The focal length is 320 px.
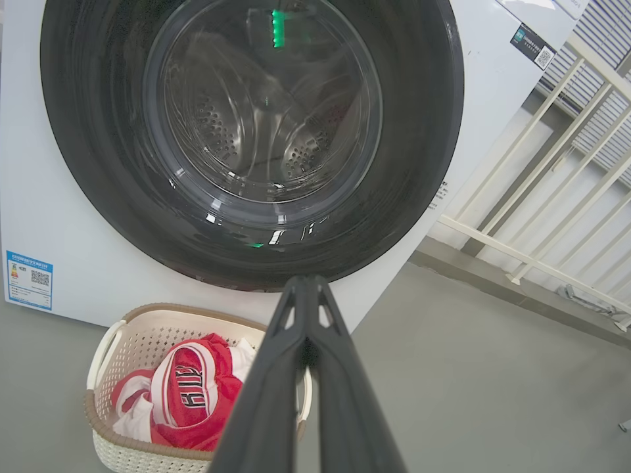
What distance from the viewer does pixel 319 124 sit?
18.22 inches

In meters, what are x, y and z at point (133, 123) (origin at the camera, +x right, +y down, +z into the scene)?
(-0.235, -0.147, 0.415)

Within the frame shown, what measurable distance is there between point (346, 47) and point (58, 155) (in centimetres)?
40.1

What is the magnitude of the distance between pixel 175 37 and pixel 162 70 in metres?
0.04

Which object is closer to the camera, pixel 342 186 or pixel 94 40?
pixel 94 40

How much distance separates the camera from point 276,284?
19.98 inches

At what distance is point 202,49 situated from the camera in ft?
1.30

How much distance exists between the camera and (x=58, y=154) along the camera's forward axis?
419mm

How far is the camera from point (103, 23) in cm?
34.4

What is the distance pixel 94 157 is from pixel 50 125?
0.06 meters

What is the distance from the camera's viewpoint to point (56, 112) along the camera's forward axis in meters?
0.37

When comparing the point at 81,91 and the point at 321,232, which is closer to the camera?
the point at 81,91

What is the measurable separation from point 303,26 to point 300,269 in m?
0.32

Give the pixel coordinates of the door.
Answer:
(93,163)

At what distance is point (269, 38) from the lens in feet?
1.30

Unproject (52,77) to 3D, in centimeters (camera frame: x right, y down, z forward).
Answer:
(-29.0, -17.7, 34.8)

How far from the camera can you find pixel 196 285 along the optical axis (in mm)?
546

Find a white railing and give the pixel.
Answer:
(586,217)
